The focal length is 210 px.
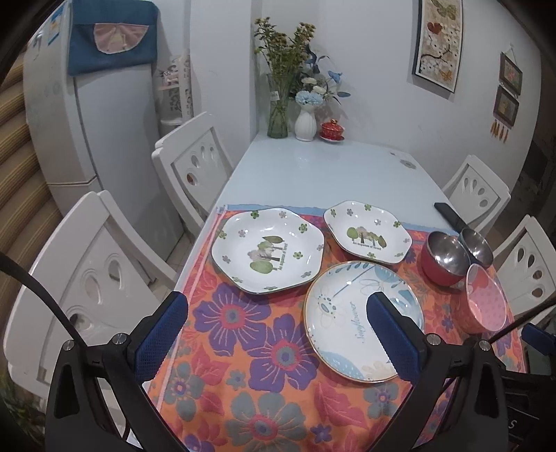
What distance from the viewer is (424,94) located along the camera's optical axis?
2.197 ft

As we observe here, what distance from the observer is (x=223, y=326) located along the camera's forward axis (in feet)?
0.909

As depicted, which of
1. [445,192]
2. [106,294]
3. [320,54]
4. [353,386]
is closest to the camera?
[353,386]

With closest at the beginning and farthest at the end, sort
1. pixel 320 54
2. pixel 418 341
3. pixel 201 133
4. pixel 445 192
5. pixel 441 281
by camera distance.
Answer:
pixel 418 341, pixel 441 281, pixel 201 133, pixel 320 54, pixel 445 192

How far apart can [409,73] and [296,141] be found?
26.02 inches

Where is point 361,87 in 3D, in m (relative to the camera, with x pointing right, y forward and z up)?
(0.379, 0.730, 0.641)

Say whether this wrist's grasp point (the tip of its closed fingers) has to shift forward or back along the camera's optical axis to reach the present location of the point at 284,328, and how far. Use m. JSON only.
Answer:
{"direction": "forward", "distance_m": 0.151}

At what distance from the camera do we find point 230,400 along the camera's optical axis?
0.201 m

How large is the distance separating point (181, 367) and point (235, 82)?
0.841m

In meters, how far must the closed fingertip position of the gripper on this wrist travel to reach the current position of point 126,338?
0.091

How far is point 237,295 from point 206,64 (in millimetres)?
797

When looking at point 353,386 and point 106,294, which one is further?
point 106,294

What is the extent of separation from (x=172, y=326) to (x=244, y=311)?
0.223m

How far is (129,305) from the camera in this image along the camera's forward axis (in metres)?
0.312

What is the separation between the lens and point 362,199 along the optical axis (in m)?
0.543

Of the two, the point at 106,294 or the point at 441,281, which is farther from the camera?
the point at 441,281

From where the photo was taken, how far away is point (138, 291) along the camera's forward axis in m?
0.344

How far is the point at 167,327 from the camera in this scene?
0.083 m

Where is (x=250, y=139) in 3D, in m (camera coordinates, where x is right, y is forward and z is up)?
(-0.104, 0.799, 0.373)

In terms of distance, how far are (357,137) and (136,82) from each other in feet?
3.567

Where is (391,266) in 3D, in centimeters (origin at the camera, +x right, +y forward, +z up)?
(22.2, 36.7, -6.7)

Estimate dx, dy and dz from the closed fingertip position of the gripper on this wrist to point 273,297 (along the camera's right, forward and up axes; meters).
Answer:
(-0.003, 0.188, -0.065)

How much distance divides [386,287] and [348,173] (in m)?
0.432

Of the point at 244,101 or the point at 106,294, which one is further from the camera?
the point at 244,101

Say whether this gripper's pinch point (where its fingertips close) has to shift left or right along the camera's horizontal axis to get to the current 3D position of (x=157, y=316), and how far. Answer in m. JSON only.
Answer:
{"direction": "left", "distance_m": 0.053}

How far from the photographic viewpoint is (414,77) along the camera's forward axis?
0.628 meters

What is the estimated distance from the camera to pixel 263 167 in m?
0.644
